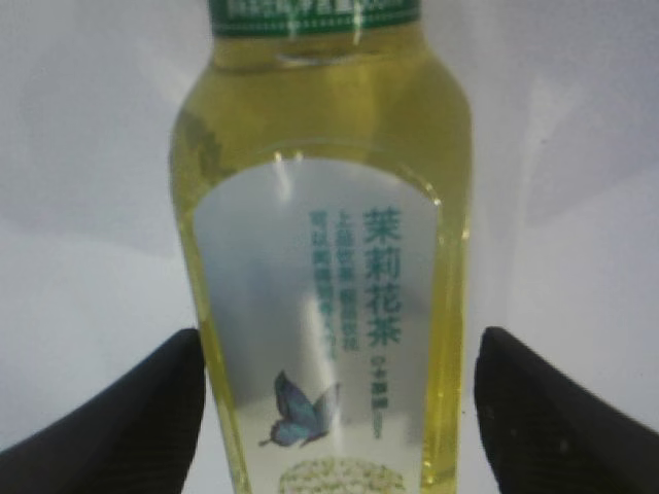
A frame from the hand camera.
Q: Determine the displacement, expressed in the gripper frame, that brings the fingertips to the bottle seen at (331,206). (Unit: metres)
A: 0.002 metres left / 0.047 metres up / 0.023 metres back
